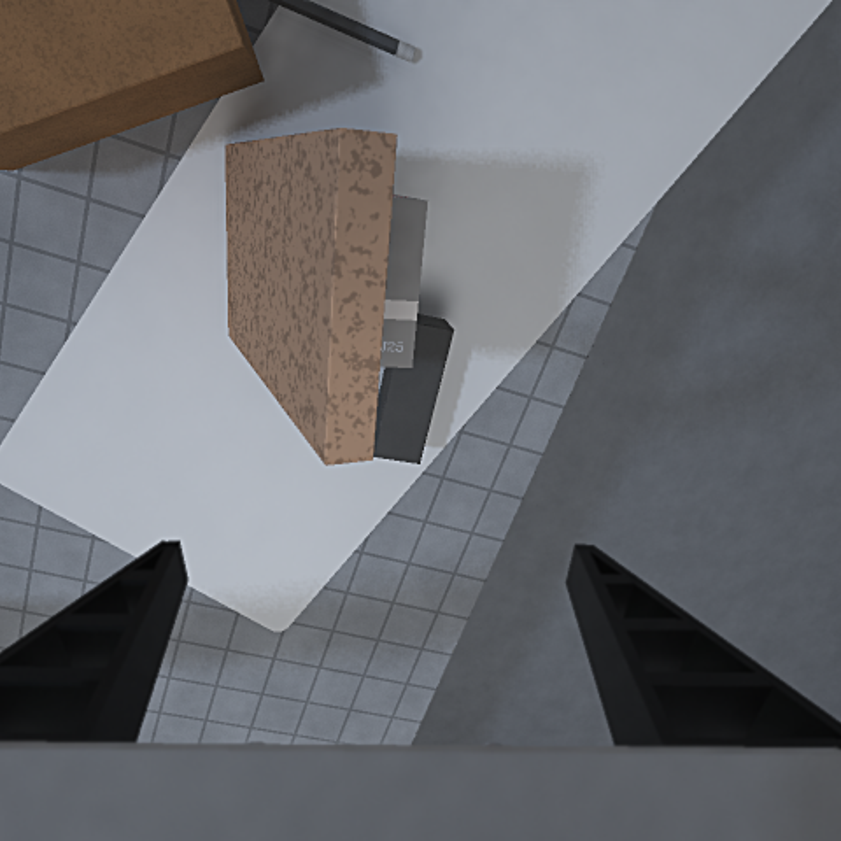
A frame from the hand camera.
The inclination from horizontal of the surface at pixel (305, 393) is 72°.
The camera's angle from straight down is 23°.
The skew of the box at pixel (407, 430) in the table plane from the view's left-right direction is 77°.
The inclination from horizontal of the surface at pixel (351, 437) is 18°.
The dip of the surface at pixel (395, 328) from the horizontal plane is 0°.
